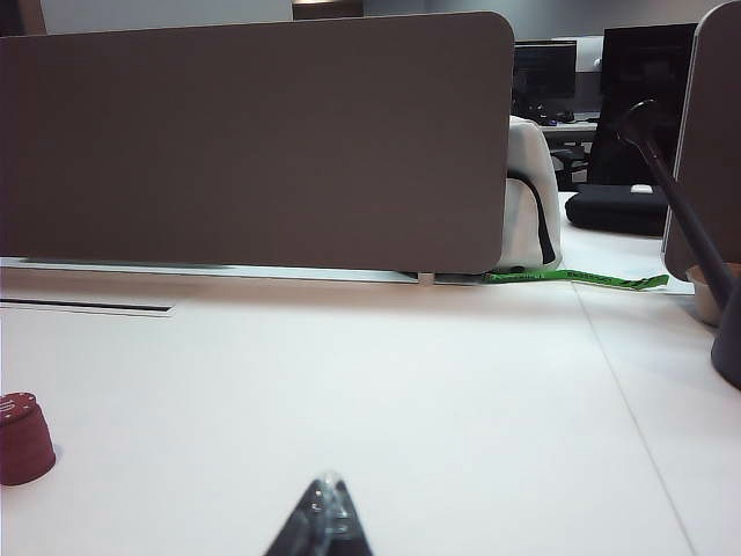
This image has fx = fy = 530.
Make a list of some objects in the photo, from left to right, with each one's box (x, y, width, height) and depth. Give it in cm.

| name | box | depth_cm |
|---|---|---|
| brown desk divider panel | [0, 13, 513, 260] | 67.9 |
| dark red container | [0, 393, 56, 92] | 37.7 |
| green lanyard | [483, 270, 186, 21] | 74.8 |
| white bag | [494, 116, 68, 156] | 74.5 |
| black computer monitor | [513, 41, 64, 59] | 367.3 |
| black office chair | [550, 145, 39, 46] | 343.4 |
| black case | [565, 185, 102, 51] | 97.1 |
| black computer monitor | [601, 23, 96, 74] | 285.5 |
| brown desk divider panel | [663, 1, 78, 279] | 62.4 |
| beige cup | [687, 263, 54, 64] | 59.4 |

